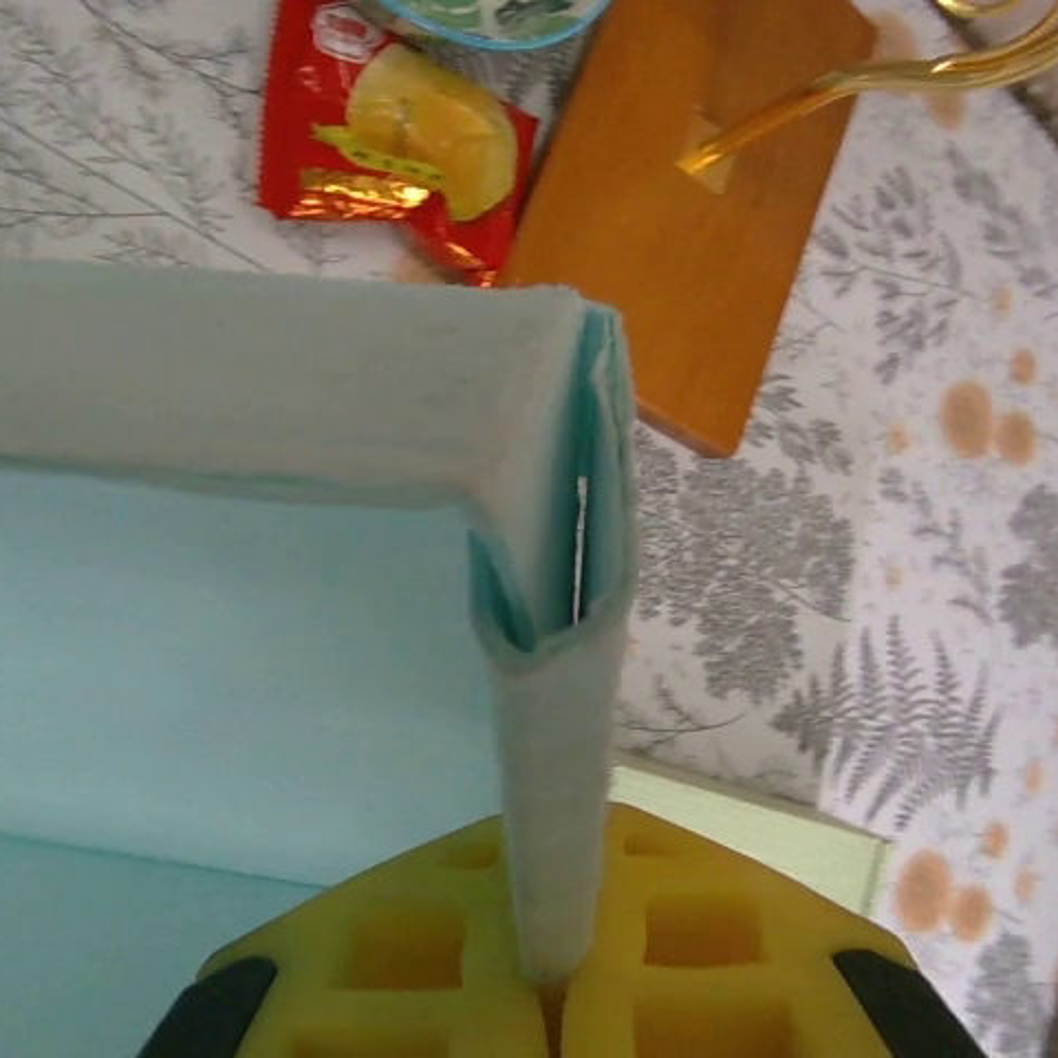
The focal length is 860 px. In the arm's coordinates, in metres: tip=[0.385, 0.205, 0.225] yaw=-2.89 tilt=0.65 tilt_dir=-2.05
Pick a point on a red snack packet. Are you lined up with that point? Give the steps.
Red snack packet: at (391, 133)
Where the gripper would land if lowered straight down: (253, 658)
Gap right in the image: about 0.040 m
Gap up in the image: about 0.171 m
Image right, in the arm's axes = (cos(yaw), sin(yaw)) = (cos(-2.89), sin(-2.89)) = (-0.969, -0.249)
Image up, in the arm's axes = (-sin(yaw), cos(yaw)) = (0.249, -0.969)
Move = gap right * image right + gap up * image up = 0.040 * (-0.969, -0.249) + 0.171 * (0.249, -0.969) = (0.004, -0.176) m
Target = tip + move = (0.385, 0.205) + (0.004, -0.176) = (0.389, 0.029) m
Distance to move = sqrt(0.004^2 + (-0.176)^2) = 0.176 m
Lined up (within 0.02 m)? 0.176 >= 0.02, so no
